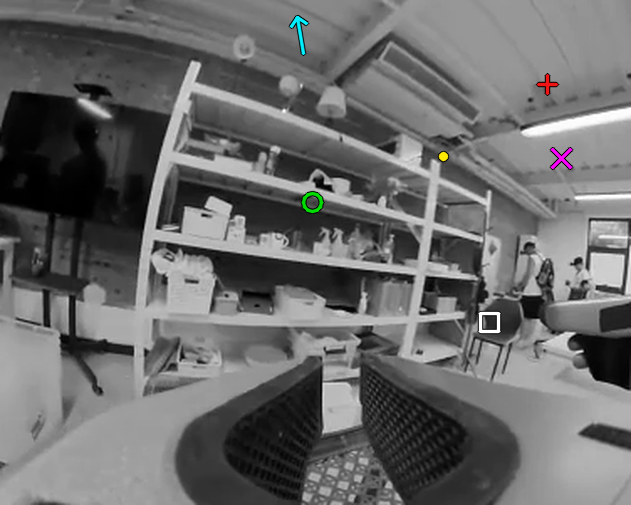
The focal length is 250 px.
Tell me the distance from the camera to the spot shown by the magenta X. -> Roughly 2.6 m.
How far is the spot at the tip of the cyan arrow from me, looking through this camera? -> Roughly 1.6 m.
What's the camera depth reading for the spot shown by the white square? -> Roughly 2.4 m.
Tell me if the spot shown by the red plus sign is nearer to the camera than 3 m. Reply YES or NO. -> YES.
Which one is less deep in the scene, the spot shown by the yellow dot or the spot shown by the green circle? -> The spot shown by the green circle.
